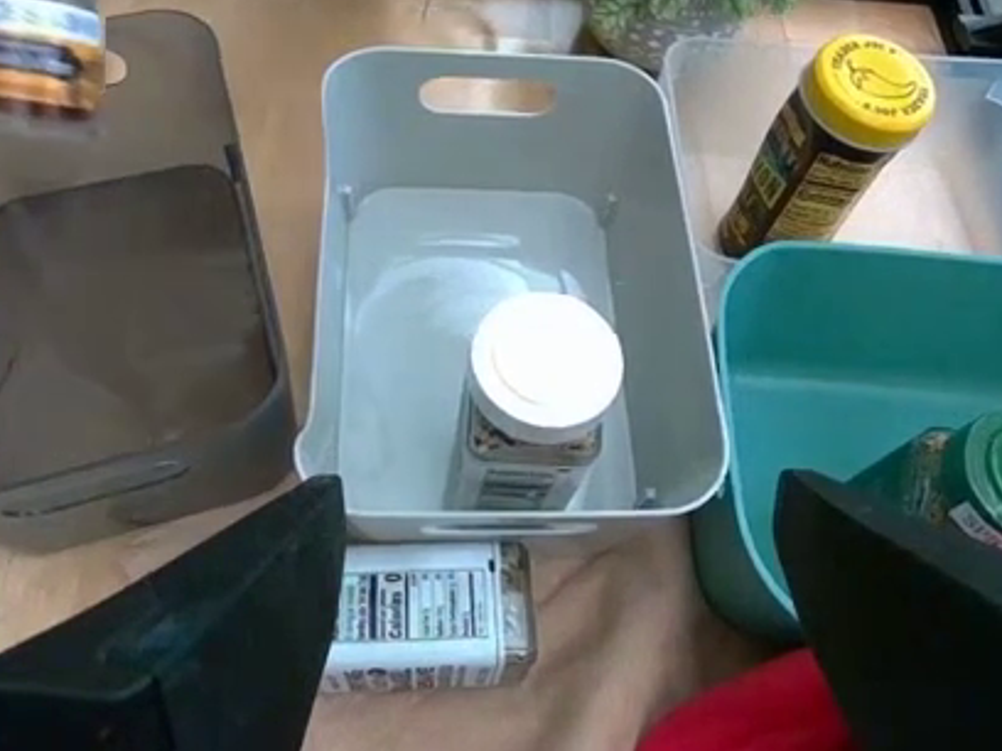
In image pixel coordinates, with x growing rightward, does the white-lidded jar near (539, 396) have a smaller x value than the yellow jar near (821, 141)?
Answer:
Yes
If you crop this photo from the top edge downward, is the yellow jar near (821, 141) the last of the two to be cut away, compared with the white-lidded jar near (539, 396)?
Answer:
No
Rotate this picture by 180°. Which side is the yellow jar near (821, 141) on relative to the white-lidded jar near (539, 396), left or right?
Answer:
Left
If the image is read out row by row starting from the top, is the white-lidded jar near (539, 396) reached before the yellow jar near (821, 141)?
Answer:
No
